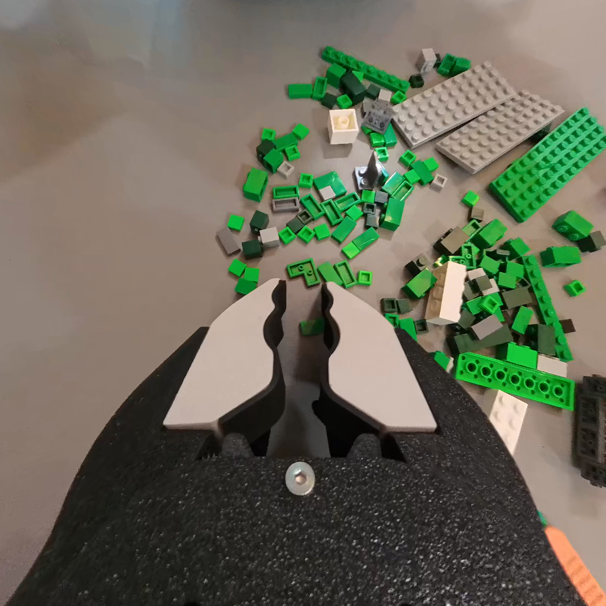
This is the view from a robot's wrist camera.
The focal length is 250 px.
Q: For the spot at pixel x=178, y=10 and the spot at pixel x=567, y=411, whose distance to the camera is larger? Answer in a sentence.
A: That would be the spot at pixel x=178, y=10.
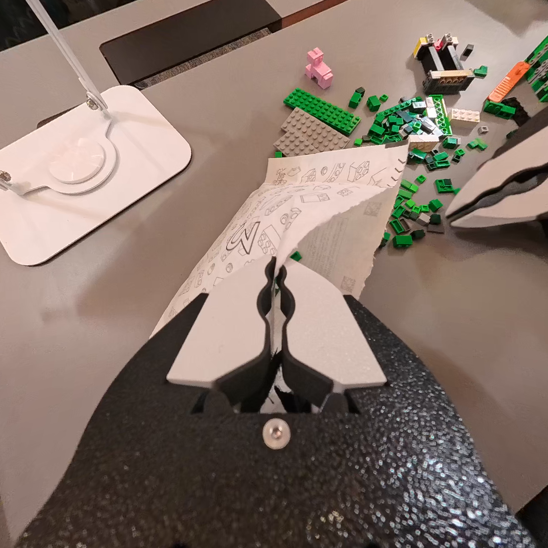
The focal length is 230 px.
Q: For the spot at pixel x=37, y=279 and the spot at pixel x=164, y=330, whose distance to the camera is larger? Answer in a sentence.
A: That would be the spot at pixel x=37, y=279.
